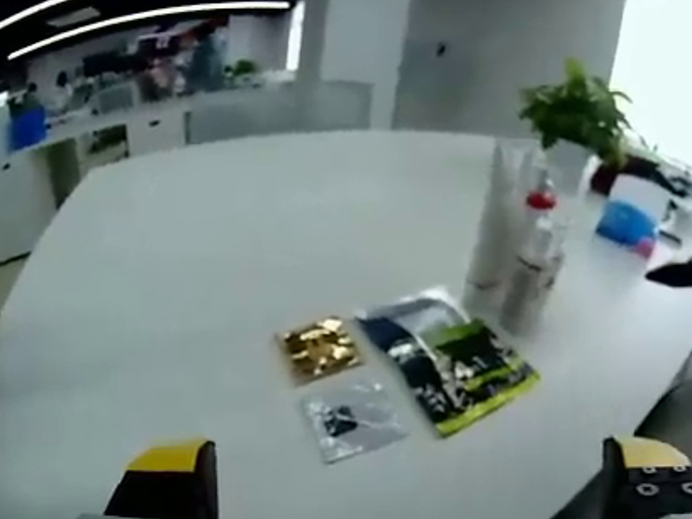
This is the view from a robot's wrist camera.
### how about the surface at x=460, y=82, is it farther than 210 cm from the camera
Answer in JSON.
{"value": true}

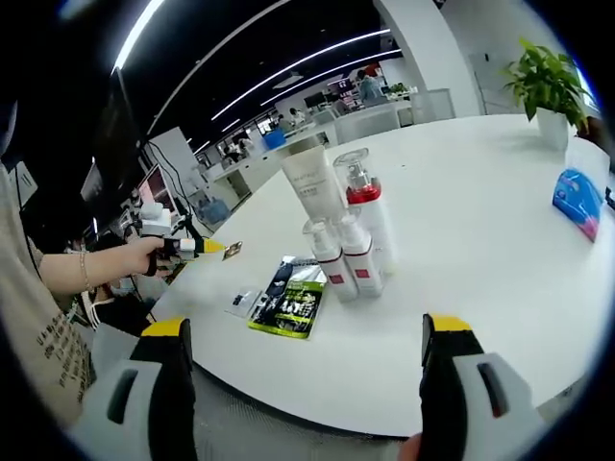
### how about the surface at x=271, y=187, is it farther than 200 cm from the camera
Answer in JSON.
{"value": false}

